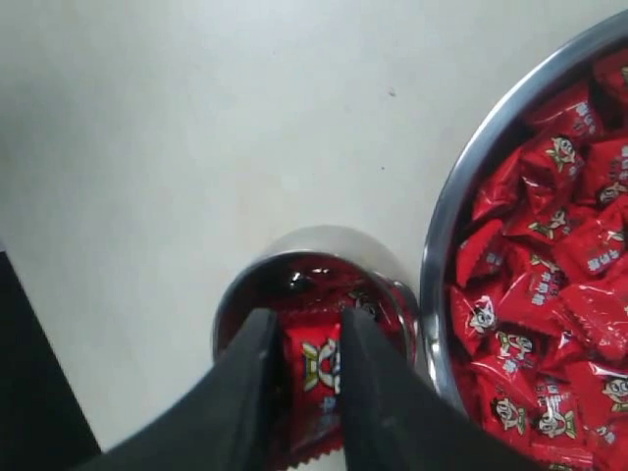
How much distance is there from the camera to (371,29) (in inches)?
8.99

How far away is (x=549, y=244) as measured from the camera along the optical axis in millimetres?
204

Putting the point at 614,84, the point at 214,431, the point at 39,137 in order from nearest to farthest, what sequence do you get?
1. the point at 214,431
2. the point at 614,84
3. the point at 39,137

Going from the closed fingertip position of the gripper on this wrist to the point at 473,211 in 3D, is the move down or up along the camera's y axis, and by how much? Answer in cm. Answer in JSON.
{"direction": "up", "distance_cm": 3.3}

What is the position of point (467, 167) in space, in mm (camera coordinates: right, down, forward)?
(60, -19, 187)

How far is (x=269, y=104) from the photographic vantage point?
238 millimetres

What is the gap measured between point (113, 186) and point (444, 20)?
183mm

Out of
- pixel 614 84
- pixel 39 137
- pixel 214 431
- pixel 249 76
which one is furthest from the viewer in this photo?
pixel 39 137

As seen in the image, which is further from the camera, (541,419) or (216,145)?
(216,145)

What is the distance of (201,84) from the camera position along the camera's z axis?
0.244 m

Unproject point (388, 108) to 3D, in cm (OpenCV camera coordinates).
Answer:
(3.6, -5.0, 22.8)

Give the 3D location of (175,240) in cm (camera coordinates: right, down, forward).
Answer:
(-7.1, 1.3, 25.0)

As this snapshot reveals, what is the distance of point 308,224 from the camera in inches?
9.35

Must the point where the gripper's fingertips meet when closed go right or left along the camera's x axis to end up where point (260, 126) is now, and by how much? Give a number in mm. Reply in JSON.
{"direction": "left", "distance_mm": 25}

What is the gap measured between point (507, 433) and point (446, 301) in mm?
55

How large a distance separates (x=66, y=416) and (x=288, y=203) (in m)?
0.171

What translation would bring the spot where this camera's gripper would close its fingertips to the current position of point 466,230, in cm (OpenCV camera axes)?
(6.3, -2.6, 7.8)

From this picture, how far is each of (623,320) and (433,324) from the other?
0.225 ft

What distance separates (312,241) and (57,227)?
14.0 centimetres

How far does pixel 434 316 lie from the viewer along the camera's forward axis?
192 millimetres

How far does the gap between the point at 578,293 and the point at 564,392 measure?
45mm

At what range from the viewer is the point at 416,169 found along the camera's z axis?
22.7 cm

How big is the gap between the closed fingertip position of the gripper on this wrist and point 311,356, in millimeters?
9

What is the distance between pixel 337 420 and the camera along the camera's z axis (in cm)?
11.1

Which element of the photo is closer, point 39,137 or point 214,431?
point 214,431

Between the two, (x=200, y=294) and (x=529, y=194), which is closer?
(x=529, y=194)

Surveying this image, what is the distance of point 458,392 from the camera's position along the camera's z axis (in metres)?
0.193
